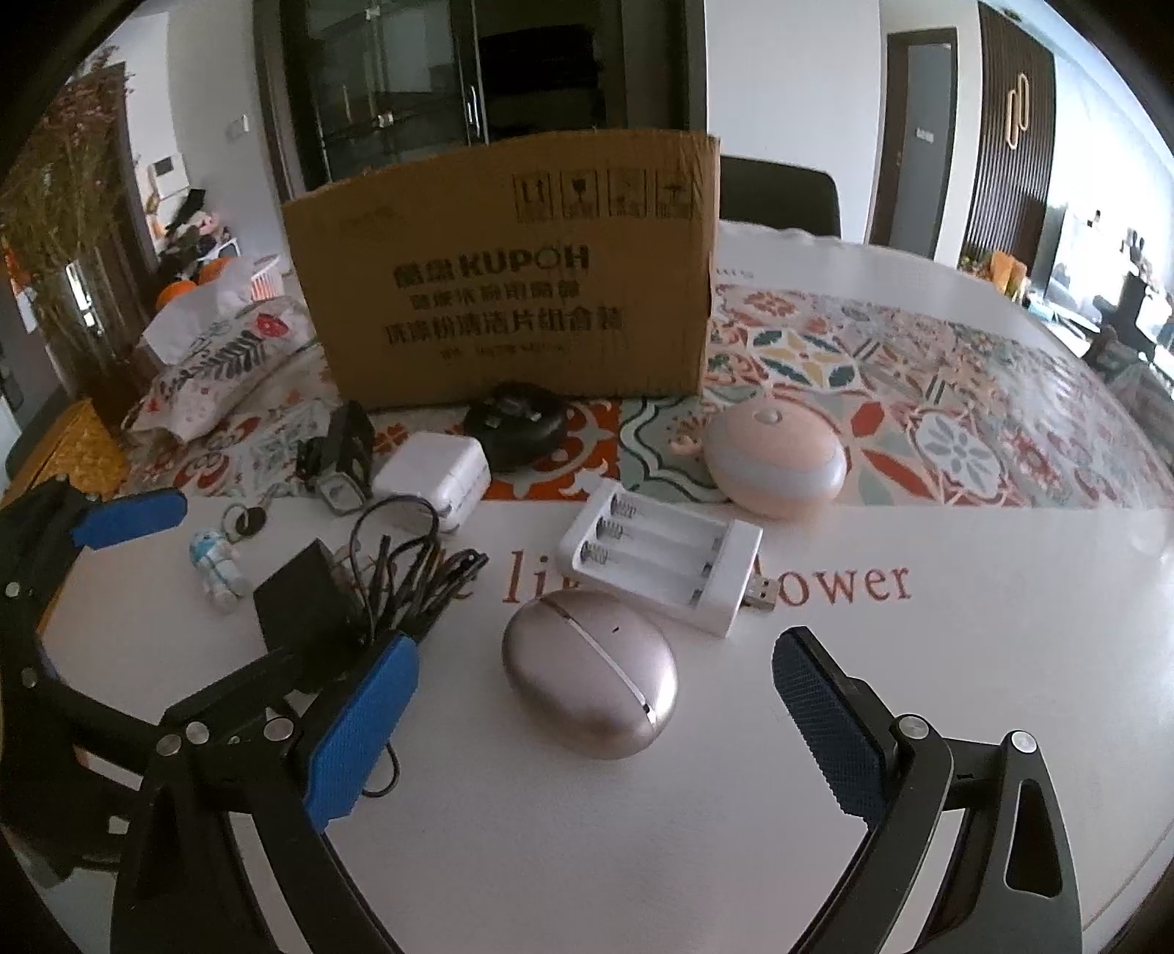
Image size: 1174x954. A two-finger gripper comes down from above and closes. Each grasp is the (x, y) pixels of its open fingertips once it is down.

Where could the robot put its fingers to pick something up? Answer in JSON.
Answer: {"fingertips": [[684, 481], [856, 485]]}

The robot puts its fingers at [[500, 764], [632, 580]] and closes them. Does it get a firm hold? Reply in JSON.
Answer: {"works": true}

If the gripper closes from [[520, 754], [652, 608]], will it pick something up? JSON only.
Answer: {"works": true}

